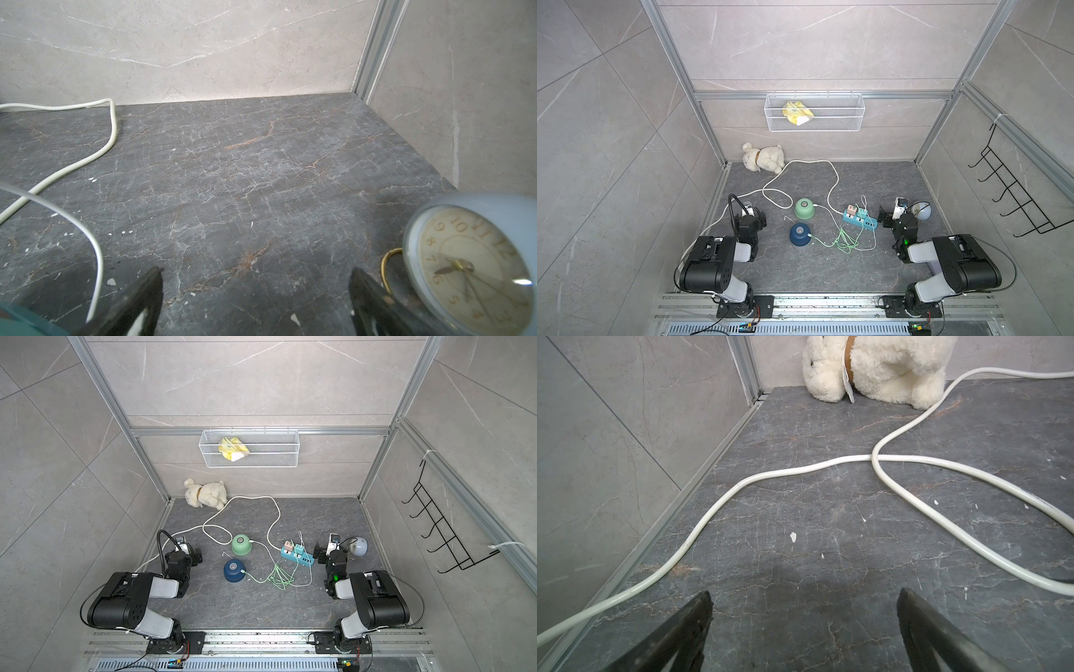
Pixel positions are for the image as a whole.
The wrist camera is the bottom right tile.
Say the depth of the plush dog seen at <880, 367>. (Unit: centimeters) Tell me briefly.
The range from the camera to the plush dog seen at <880, 367> is 26.5 centimeters.
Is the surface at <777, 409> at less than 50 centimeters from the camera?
yes
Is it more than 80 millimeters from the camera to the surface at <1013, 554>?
yes
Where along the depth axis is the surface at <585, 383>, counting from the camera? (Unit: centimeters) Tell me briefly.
The camera is separated from the surface at <585, 383> by 20.3 centimeters.
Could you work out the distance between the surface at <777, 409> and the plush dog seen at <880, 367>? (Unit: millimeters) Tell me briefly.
The surface at <777, 409> and the plush dog seen at <880, 367> are 185 millimeters apart.
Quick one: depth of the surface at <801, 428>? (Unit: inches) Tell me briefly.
The distance from the camera to the surface at <801, 428> is 11.9 inches.
